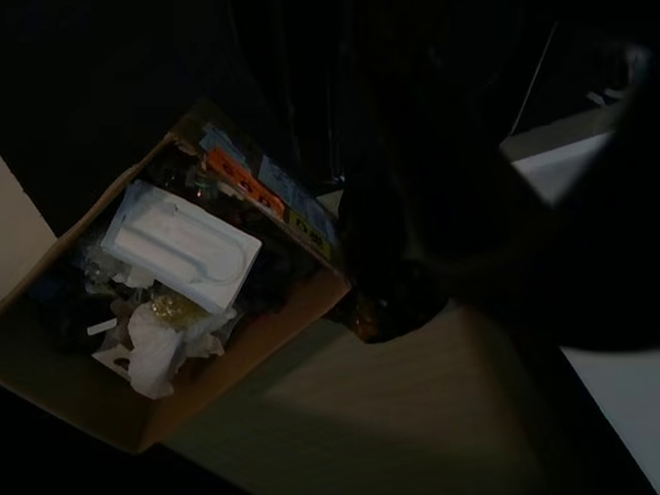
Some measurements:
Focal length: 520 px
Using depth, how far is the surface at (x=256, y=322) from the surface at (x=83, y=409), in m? Best guess: 0.259 meters.
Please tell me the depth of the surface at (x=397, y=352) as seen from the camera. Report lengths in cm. It's roughly 85.4 centimeters from the lens.
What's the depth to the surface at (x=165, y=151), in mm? The depth is 599 millimeters.
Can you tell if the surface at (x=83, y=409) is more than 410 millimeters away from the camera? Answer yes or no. yes
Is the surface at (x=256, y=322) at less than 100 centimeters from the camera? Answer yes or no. yes
